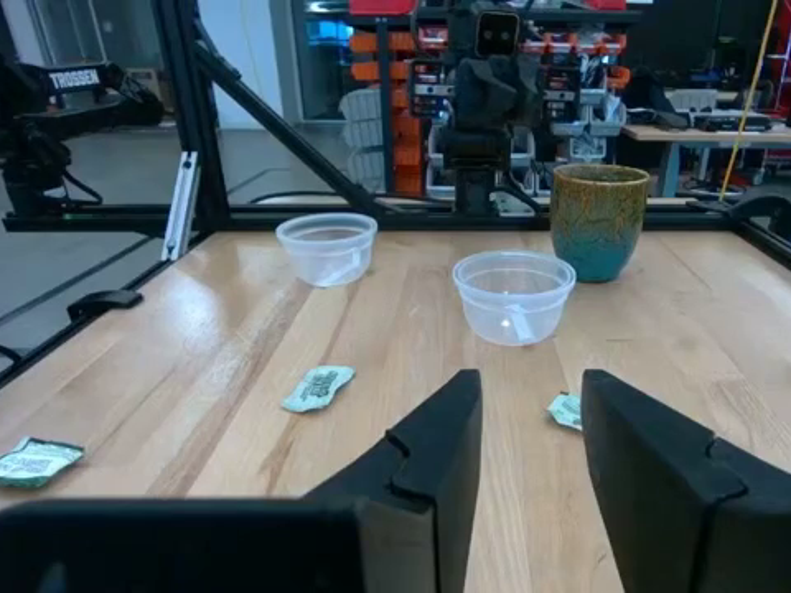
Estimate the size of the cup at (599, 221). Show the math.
True size ≈ 13.0 cm
Edges: (599, 165), (599, 282)
Apparent size = 282 - 165 = 117 px
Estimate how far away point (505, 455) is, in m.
0.33
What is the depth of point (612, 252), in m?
0.54
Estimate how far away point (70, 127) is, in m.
0.69
